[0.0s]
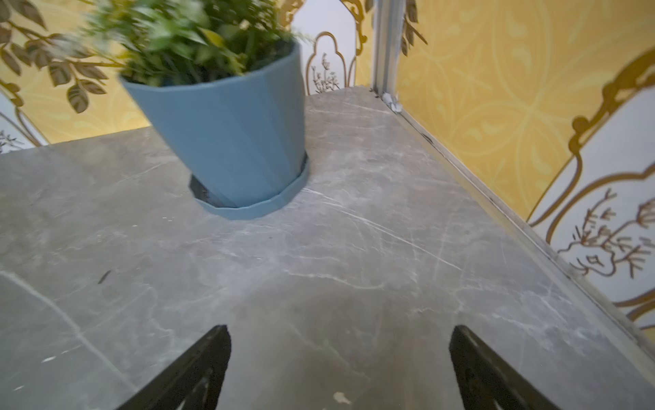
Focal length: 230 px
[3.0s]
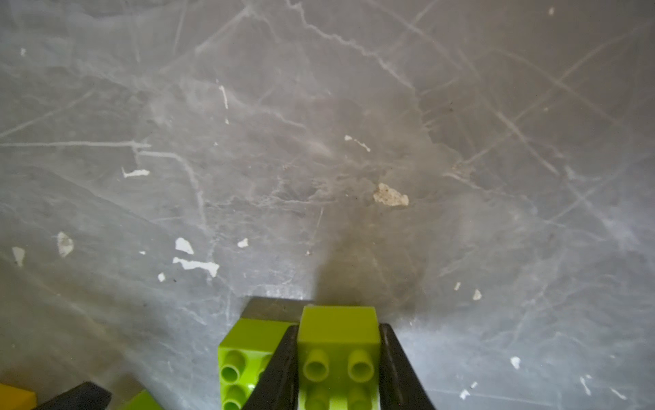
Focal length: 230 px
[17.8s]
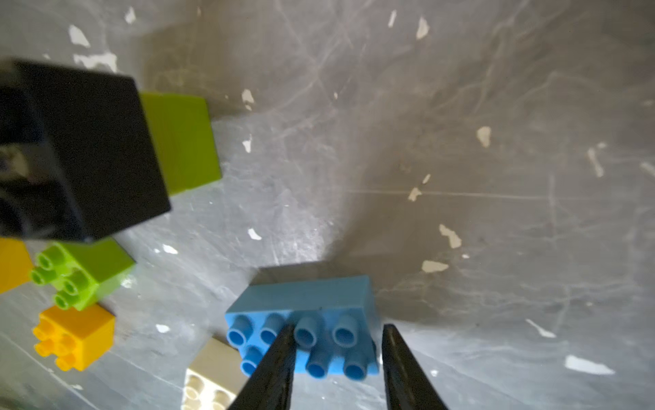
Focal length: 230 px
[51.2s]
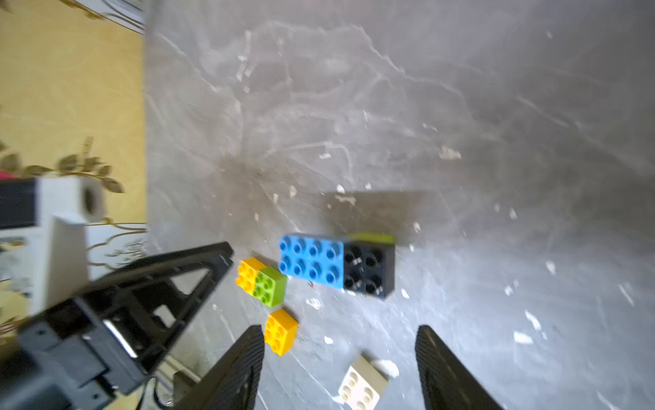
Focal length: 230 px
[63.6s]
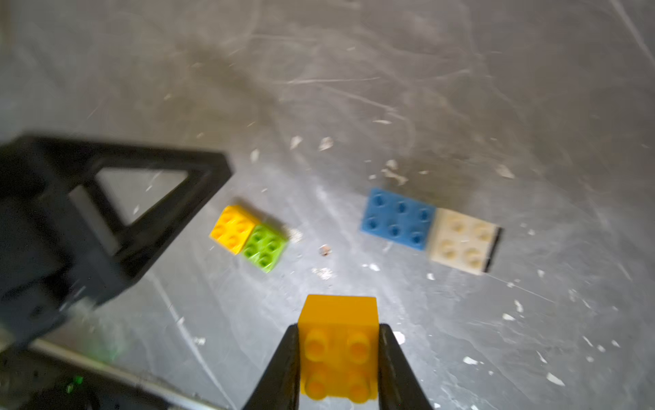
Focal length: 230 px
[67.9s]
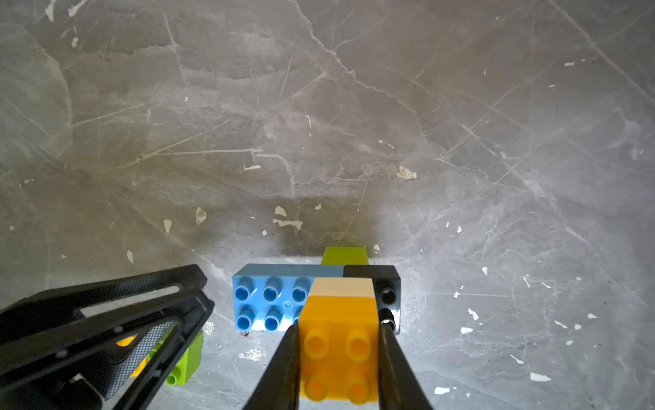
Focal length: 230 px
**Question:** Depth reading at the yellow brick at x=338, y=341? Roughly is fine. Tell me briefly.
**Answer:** Close to 80 millimetres.

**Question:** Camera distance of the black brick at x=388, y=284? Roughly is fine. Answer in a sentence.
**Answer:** Its depth is about 123 millimetres.

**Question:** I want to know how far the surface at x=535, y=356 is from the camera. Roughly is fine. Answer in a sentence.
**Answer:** Its depth is about 187 millimetres.

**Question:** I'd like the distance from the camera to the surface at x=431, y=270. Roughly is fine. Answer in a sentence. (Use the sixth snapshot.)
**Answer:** It's roughly 185 millimetres from the lens.

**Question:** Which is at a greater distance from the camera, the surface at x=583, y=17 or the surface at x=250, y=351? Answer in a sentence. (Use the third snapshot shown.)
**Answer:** It would be the surface at x=250, y=351.

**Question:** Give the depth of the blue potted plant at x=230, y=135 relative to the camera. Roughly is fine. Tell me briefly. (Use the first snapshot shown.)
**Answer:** Depth: 171 millimetres.

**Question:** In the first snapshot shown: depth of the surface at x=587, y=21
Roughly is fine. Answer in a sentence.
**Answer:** I'd say 198 millimetres.

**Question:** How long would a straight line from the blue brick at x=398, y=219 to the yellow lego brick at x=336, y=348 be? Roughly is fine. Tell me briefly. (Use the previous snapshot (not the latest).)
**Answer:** Estimated: 106 millimetres.

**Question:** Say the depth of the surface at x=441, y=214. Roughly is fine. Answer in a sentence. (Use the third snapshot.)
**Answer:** It's 89 millimetres away.

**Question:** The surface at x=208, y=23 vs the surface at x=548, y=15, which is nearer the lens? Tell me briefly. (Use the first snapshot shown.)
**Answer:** Should be the surface at x=208, y=23.

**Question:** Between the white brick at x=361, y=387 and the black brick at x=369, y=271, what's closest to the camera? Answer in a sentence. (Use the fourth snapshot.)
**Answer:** It's the black brick.

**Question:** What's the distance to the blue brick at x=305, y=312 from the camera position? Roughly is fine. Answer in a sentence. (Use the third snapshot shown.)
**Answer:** It's about 90 millimetres away.

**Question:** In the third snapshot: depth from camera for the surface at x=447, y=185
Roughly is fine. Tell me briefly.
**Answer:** Around 86 millimetres.

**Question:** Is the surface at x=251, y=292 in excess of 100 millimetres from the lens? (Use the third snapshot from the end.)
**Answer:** yes

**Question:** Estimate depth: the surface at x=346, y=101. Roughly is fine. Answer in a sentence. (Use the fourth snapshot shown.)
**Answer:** It's roughly 228 millimetres from the lens.

